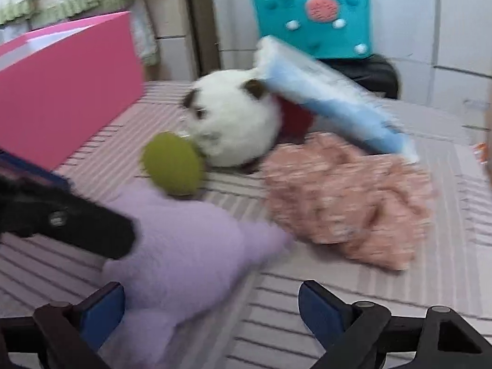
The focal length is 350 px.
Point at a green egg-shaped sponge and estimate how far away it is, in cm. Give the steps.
Location: (174, 164)
Edges: (158, 186), (191, 142)
Size in pixels = √((191 − 158)² + (186 − 142)²) = 55 px
True size ≈ 3.8 cm
Depth = focal length × true size ÷ size in pixels = 350 × 3.8 ÷ 55 = 24.2 cm
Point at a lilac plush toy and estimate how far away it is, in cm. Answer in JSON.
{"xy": [187, 259], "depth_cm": 15.6}
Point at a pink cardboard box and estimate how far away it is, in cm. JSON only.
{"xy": [44, 90], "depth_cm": 27.5}
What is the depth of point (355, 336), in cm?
7.5
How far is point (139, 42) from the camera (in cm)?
119.5
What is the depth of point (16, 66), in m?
0.239
